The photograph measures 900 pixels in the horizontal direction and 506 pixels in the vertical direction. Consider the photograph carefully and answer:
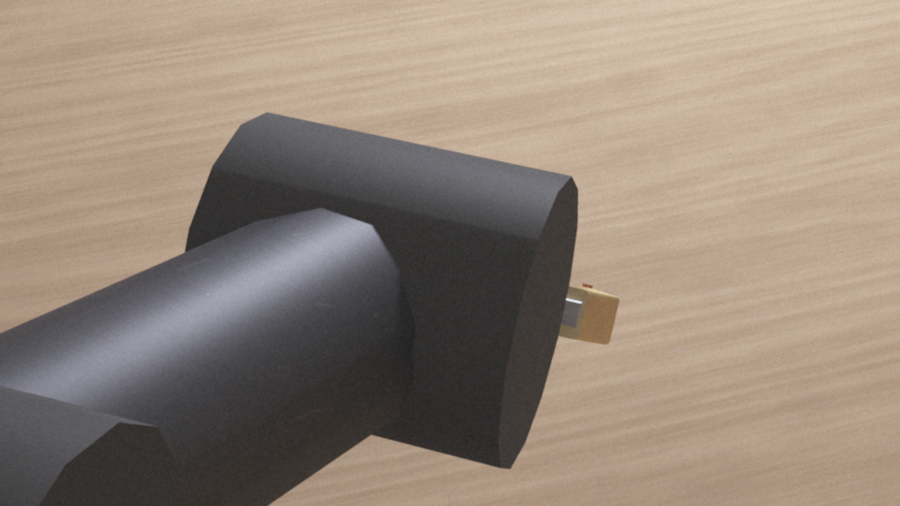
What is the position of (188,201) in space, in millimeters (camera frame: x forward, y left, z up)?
(1020, 184, 36)

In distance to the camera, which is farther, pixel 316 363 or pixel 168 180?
pixel 168 180

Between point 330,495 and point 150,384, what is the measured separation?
1.778ft

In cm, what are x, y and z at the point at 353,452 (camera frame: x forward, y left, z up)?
(85.7, 5.7, -11.8)

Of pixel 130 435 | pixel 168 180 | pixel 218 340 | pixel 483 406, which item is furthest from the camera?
pixel 168 180

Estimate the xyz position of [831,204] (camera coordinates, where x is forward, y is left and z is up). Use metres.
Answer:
(1.025, -0.269, 0.035)

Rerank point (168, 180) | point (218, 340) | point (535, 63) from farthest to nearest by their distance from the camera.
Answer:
point (535, 63), point (168, 180), point (218, 340)

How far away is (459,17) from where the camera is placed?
1.191 metres

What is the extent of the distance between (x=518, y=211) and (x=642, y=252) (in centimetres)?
61.9

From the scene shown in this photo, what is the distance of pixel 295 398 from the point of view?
1.089 ft

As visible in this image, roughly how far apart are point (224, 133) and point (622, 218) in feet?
0.990

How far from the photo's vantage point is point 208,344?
12.58 inches

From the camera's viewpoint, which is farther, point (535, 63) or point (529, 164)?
point (535, 63)

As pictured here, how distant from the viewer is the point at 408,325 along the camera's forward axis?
36.9 cm

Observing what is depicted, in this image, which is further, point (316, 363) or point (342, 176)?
point (342, 176)

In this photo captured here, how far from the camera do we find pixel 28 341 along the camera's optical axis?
0.989ft

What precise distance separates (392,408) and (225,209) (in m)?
0.069

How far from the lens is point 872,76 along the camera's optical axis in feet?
3.731

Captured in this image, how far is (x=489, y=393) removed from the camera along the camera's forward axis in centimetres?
37.0

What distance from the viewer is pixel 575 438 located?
0.867 m

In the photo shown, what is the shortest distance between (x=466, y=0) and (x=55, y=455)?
3.268 feet

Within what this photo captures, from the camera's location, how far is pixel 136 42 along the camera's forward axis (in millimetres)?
1161

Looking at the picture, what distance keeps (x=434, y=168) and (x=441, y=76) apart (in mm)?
750
